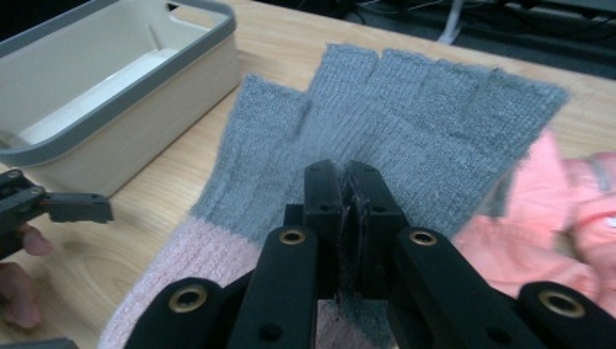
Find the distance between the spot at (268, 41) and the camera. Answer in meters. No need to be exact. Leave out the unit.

0.48

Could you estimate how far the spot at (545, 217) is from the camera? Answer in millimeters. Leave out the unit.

228

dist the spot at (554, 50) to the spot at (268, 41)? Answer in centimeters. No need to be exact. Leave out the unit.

163

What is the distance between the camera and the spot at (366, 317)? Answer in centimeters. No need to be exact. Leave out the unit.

9

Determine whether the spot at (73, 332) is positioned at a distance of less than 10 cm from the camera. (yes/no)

no

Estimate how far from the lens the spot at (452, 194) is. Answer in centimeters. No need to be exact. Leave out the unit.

10

